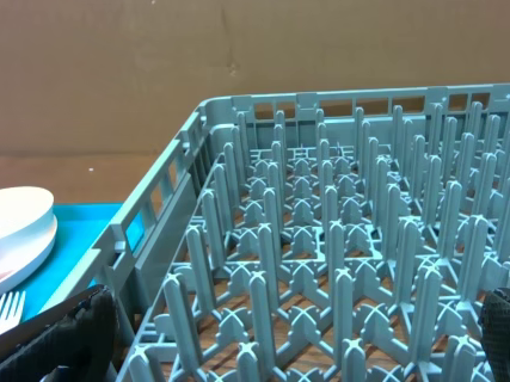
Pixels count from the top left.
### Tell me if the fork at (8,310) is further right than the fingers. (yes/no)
No

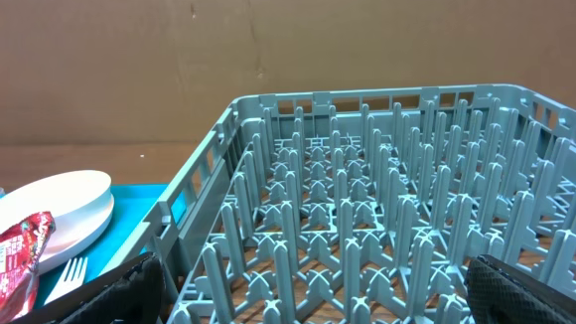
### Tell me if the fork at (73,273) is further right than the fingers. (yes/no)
No

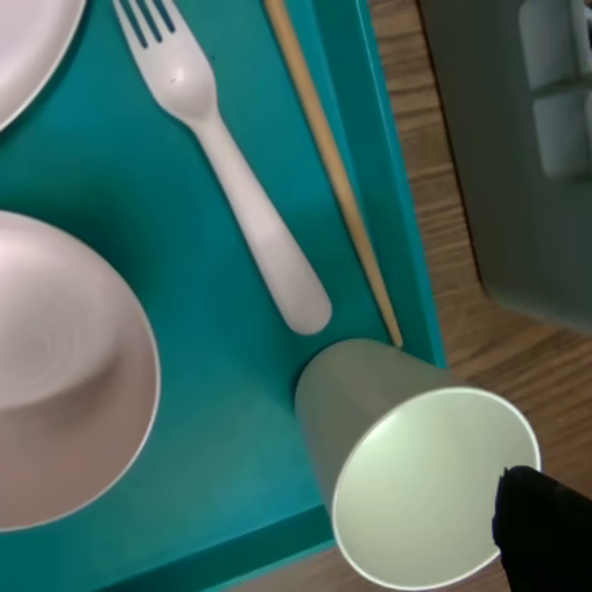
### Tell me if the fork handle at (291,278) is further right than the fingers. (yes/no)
Yes

